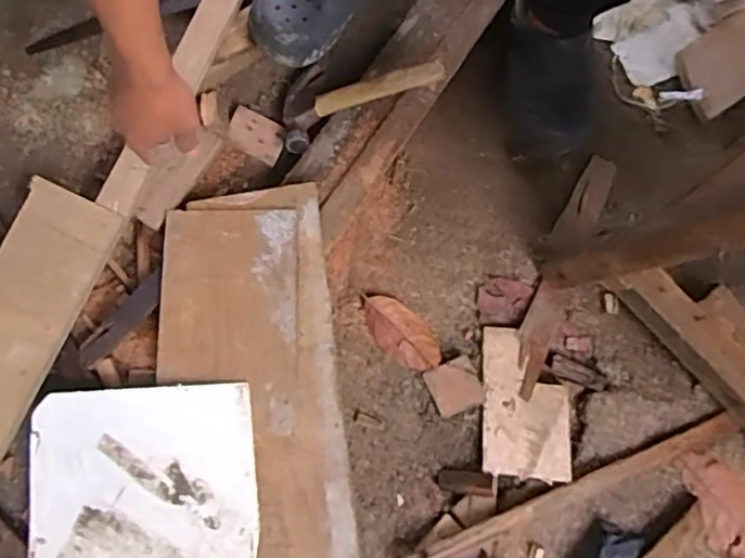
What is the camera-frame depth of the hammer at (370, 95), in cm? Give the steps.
Opposite edges: (284, 146), (441, 63)
Actual size across the view ≈ 23.2 cm
Size in pixels = √((441 − 284)² + (146 − 63)²) = 178 px
Focal length ≈ 650 px
Distance = focal length × actual size ÷ size in pixels = 650 × 23.2 ÷ 178 = 84.7 cm
